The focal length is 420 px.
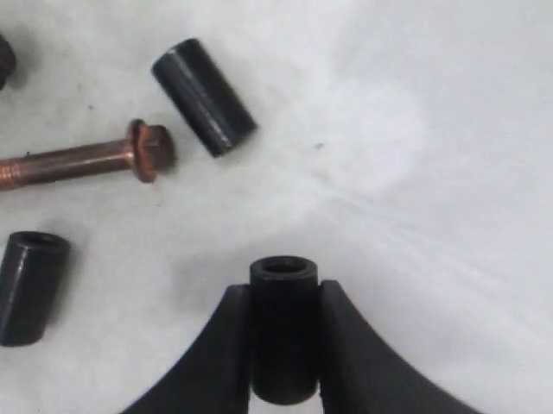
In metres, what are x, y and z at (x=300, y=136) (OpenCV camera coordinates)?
(0.008, -0.020, 0.161)

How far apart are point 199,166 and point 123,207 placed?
1.27 inches

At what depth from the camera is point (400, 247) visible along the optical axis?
0.17 m

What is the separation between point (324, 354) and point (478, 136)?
115mm

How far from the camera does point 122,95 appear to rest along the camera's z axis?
15.6 cm

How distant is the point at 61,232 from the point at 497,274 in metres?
0.17

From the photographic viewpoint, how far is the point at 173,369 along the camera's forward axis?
0.08m

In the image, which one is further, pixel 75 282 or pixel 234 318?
pixel 75 282

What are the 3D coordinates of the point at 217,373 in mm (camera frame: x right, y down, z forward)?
(-11, 33, 77)

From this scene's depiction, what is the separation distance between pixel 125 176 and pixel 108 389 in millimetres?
84

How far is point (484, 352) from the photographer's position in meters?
0.17

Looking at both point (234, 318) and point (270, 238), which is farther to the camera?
point (270, 238)

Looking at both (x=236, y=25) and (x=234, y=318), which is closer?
(x=234, y=318)

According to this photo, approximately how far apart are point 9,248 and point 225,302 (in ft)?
0.29

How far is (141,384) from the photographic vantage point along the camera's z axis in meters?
0.17

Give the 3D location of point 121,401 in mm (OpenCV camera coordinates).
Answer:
(-61, 83, 167)

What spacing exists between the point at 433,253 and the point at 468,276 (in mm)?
17

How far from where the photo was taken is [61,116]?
15.6cm

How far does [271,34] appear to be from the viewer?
15.7 cm

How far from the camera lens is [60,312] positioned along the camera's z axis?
0.16m

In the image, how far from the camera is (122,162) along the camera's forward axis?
0.15m
